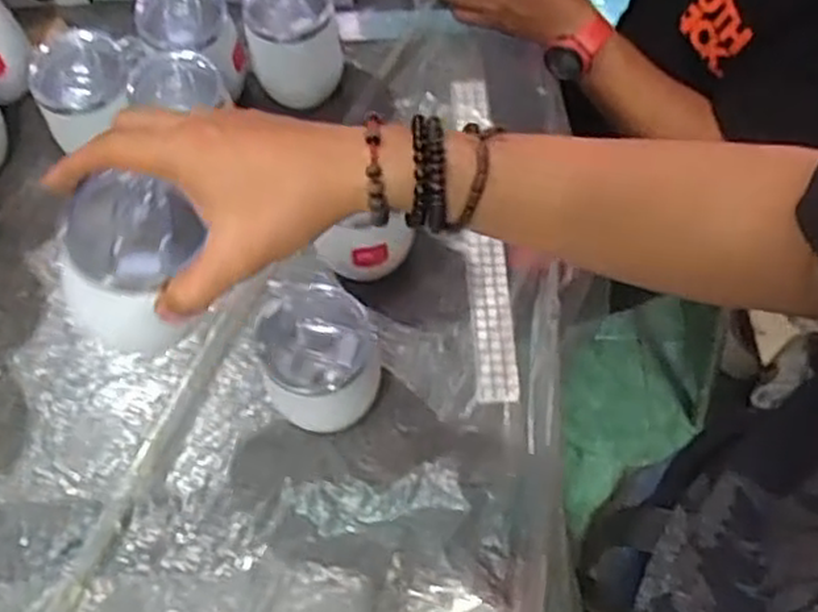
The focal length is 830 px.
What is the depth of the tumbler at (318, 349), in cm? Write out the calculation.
Edge pixels: (318, 282), (318, 433)
Actual size ≈ 11.2 cm
Apparent size = 433 - 282 = 151 px
Distance = focal length * actual size / apparent size = 830 * 11.2 / 151 = 61.6 cm
